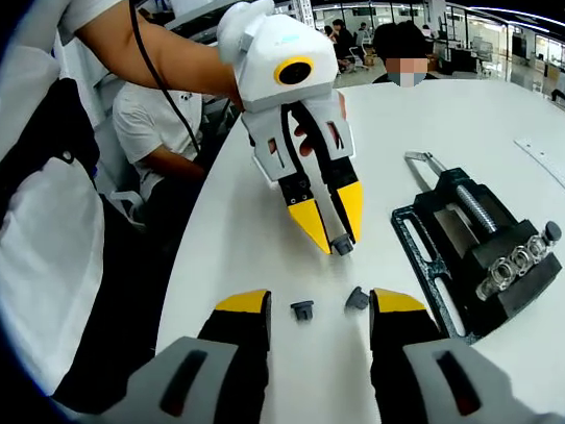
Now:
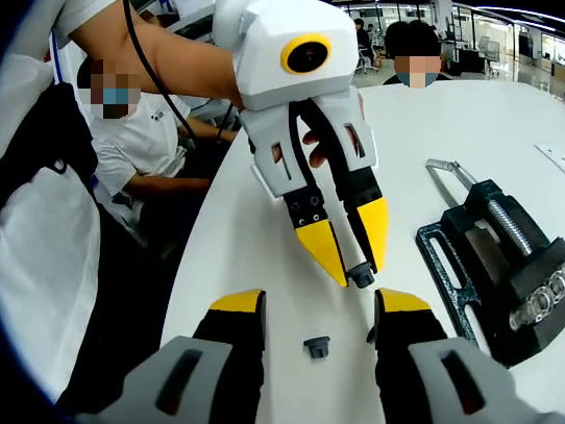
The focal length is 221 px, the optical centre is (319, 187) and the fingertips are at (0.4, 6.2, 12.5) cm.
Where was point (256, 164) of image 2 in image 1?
[256, 155]
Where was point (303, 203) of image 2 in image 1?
[294, 186]
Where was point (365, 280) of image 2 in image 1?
[345, 248]
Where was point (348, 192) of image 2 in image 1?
[331, 177]
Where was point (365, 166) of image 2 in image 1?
[344, 156]
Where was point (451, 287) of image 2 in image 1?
[422, 260]
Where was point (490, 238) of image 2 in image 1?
[458, 218]
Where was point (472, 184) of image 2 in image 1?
[442, 172]
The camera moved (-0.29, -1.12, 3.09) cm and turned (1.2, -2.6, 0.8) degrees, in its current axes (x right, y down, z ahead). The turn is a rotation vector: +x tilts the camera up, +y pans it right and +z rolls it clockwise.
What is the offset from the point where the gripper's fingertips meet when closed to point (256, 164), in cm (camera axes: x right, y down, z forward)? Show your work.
In image 1: (256, 155)
Lens distortion: too large to triangulate
Depth by eye ≈ 13.4 cm
Right of the camera = (x − centre x) × depth ÷ focal length = (256 − 319) × 13.4 ÷ 221 = -3.8 cm
Down from the camera = (y − centre y) × depth ÷ focal length = (164 − 187) × 13.4 ÷ 221 = -1.4 cm
Offset = (right, down, depth) − fingertips = (-3.8, -1.4, 13.4) − (0.4, 6.2, 12.5) = (-4.2, -7.6, 0.9) cm
If I closed now, would that point be between the fingertips? no
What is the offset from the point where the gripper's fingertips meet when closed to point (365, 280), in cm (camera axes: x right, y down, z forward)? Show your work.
In image 1: (345, 248)
Lens distortion: too large to triangulate
Depth by eye ≈ 13.1 cm
Right of the camera ≈ 3.0 cm
Down from the camera ≈ 6.0 cm
Offset = (right, down, depth) − fingertips = (3.0, 6.0, 13.1) − (0.4, 6.2, 12.5) = (2.6, -0.2, 0.6) cm
If I closed now, would that point be between the fingertips? maybe
